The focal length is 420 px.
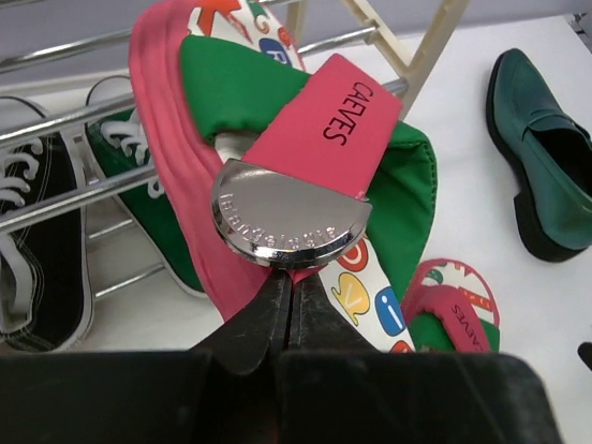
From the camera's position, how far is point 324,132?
0.524 ft

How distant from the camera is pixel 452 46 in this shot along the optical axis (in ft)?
2.061

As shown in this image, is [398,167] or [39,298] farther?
[39,298]

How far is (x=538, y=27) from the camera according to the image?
26.66 inches

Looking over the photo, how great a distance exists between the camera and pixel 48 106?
0.479 metres

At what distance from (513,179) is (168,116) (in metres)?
0.497

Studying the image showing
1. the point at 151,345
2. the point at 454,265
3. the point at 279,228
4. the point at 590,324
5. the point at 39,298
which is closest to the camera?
the point at 279,228

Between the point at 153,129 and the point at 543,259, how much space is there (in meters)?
0.480

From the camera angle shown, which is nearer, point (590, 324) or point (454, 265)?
point (454, 265)

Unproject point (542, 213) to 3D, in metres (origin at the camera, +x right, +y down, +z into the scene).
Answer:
(0.282, -0.009, 0.466)

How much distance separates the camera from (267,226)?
125 millimetres

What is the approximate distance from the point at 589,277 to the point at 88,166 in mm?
582

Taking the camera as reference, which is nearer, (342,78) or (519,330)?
(342,78)

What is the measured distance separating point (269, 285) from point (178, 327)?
31.9 cm

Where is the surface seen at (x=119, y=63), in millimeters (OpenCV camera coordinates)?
(-212, -190, 512)

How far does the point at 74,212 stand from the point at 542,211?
48.7 cm

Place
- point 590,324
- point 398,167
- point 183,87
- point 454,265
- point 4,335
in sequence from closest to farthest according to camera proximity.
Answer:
point 183,87, point 398,167, point 4,335, point 454,265, point 590,324

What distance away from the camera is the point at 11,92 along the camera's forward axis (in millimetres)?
472

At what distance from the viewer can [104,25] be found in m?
0.465

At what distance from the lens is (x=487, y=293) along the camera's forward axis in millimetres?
426

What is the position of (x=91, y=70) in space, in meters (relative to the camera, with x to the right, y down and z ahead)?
(-0.242, -0.180, 0.507)

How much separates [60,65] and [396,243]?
0.465m

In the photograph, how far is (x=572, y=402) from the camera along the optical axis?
42.2cm
